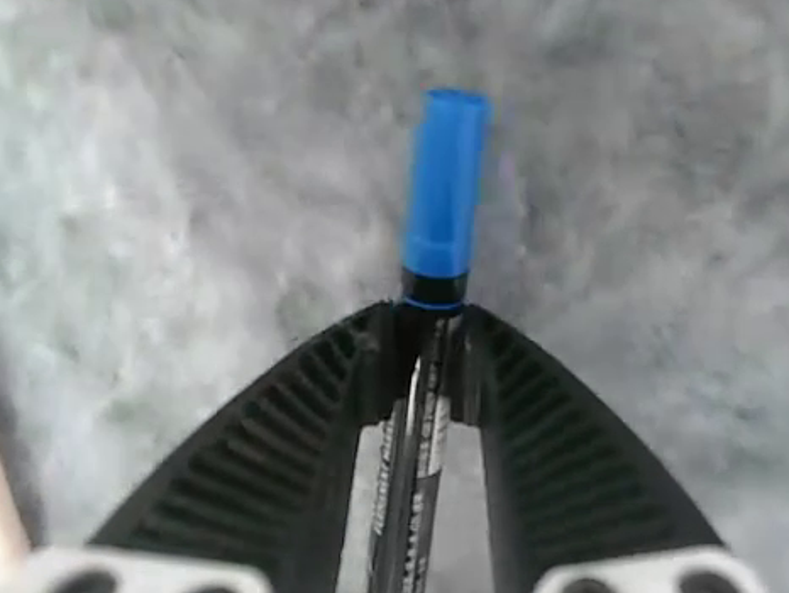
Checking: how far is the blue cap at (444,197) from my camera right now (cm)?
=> 12 cm from the camera.
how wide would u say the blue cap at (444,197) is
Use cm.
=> I'd put it at 1 cm.
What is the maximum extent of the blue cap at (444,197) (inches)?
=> It comes to about 1 in.
